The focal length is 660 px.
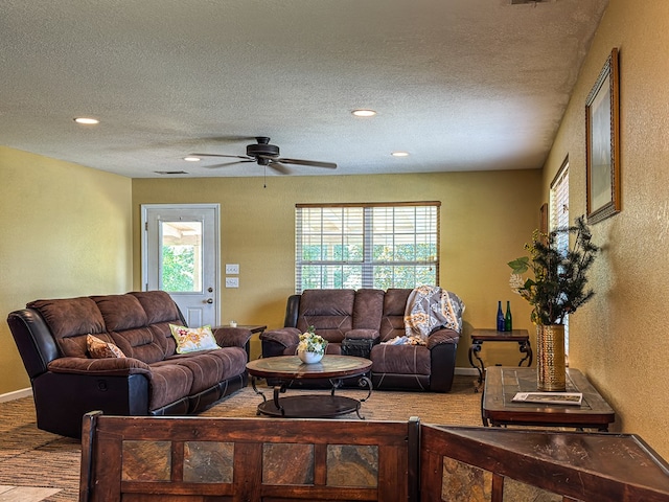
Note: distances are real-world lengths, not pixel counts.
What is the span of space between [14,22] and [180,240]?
5.30m

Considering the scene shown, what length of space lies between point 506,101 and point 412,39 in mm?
1418

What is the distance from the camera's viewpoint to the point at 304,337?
5.28 m

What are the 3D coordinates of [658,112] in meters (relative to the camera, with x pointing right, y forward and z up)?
(0.88, 1.79, 0.38)

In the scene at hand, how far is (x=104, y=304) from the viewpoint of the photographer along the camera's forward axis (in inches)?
220

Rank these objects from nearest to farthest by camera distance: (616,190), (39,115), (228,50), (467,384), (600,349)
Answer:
(616,190) → (600,349) → (228,50) → (39,115) → (467,384)

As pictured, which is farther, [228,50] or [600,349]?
[228,50]

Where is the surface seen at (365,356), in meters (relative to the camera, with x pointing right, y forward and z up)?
(0.30, 6.49, -1.04)

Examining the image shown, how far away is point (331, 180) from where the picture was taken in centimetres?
777

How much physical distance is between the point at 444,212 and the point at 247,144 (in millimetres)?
2655

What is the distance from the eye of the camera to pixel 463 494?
1.29m

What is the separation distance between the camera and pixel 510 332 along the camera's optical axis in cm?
687

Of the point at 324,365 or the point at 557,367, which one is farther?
the point at 324,365

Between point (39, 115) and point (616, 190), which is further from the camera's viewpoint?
point (39, 115)

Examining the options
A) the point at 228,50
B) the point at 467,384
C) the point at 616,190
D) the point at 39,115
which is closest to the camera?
the point at 616,190

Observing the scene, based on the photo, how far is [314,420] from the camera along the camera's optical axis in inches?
56.7

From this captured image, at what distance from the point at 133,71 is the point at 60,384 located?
89.8 inches

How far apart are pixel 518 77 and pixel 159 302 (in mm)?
4028

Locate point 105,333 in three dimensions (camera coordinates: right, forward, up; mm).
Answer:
(-1885, 5395, -674)

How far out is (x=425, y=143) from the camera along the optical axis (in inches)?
226

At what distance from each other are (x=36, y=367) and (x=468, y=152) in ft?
13.5

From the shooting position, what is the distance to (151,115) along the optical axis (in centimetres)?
470

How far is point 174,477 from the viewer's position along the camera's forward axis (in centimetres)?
147
